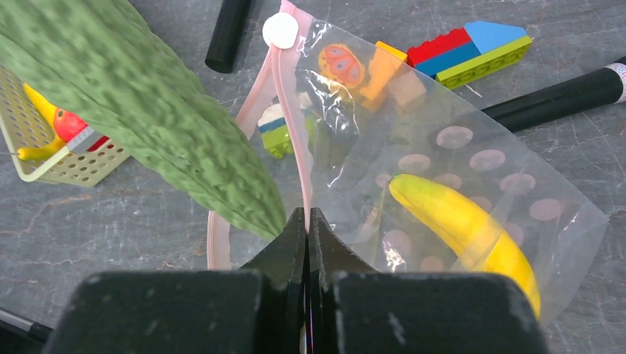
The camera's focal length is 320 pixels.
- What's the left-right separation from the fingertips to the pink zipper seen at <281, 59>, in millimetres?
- 13 millimetres to the left.
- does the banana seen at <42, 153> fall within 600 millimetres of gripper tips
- Yes.
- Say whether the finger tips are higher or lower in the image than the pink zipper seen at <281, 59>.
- Lower.
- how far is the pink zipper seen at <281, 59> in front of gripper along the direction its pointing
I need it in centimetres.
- Roughly 6.4 centimetres.
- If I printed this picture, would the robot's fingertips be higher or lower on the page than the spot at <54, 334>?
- Higher.
